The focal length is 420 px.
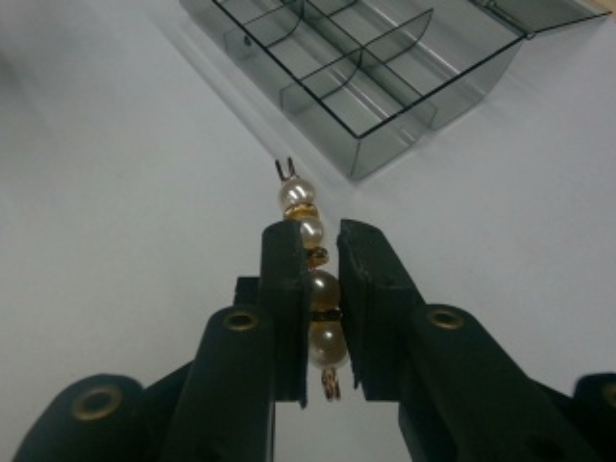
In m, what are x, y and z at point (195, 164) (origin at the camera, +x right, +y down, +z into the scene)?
(-0.066, -0.039, 0.239)

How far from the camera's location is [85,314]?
0.20 metres

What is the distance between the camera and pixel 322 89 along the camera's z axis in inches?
10.43

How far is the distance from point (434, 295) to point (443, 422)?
153 millimetres

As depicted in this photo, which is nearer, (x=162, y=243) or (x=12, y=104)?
(x=162, y=243)

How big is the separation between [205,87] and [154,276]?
13.1cm

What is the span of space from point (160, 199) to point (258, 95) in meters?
0.09

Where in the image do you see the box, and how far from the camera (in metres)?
(366, 66), 0.266 metres

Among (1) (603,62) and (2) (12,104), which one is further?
(1) (603,62)

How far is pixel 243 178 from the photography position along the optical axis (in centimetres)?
23.6

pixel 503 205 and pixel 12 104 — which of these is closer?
pixel 503 205

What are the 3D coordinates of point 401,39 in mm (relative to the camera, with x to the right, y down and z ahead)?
(59, -122, 270)

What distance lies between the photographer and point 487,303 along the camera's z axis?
0.21 meters

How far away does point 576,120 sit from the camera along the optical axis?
0.26 m

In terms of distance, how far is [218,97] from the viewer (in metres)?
0.26

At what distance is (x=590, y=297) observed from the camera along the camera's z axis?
21.1 centimetres

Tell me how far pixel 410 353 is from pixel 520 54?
0.28 m

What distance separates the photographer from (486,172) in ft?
0.80
